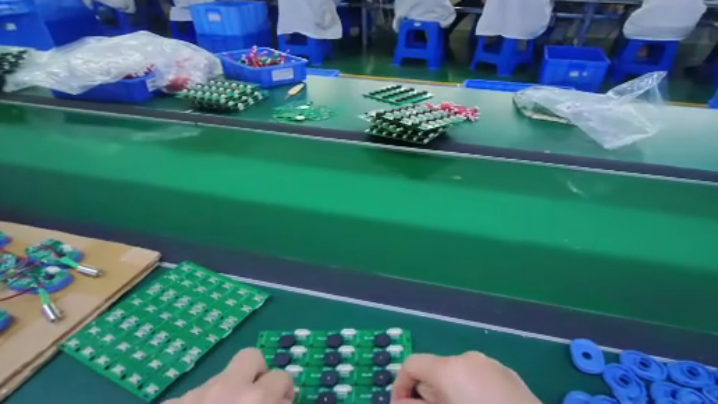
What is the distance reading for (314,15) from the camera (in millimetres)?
3167

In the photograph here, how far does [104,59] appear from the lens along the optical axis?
799mm

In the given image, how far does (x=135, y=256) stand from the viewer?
44.5 centimetres

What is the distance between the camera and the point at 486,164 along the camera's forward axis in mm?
760

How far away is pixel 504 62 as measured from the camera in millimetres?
3145

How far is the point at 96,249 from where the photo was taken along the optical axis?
0.454 meters

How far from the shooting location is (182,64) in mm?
921

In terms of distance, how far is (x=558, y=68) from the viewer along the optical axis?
2.660 metres

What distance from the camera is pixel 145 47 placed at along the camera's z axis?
32.01 inches
